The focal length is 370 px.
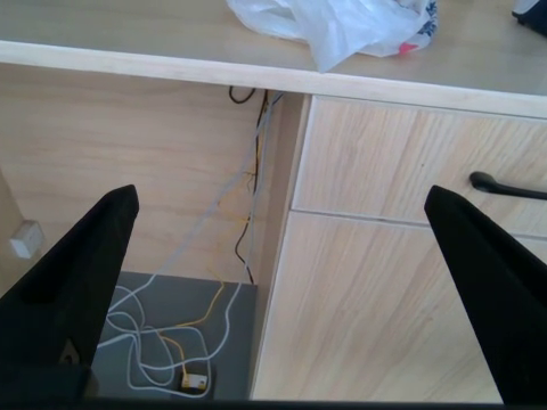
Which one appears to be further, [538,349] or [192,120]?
[192,120]

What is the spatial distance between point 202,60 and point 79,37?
0.107 meters

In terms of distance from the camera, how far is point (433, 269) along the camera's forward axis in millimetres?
435

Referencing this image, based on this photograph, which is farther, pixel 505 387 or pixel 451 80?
pixel 451 80

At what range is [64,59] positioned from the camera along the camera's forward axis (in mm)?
283

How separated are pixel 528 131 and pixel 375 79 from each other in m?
0.141

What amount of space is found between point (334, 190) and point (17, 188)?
1.009 m

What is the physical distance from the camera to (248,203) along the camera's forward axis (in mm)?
983

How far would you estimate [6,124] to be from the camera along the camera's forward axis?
0.874 metres

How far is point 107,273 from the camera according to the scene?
0.102 m

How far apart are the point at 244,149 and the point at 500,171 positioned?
2.026 feet

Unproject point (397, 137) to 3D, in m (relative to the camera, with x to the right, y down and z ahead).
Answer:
(0.104, -0.058, 0.324)

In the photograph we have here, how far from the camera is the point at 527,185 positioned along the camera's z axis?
0.354m

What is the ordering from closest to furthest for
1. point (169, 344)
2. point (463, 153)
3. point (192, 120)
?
1. point (463, 153)
2. point (192, 120)
3. point (169, 344)

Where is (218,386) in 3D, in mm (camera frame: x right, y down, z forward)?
(-152, 495, 1003)

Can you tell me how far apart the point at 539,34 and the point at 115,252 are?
0.510 meters

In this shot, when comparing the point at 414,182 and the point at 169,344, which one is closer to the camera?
the point at 414,182

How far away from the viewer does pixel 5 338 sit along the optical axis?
6.7 centimetres

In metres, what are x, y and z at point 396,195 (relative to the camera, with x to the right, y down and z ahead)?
(0.117, -0.009, 0.366)

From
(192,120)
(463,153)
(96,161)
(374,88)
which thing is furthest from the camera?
(96,161)

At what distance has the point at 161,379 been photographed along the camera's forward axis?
99.9cm

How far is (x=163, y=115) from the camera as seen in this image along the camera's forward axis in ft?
2.753
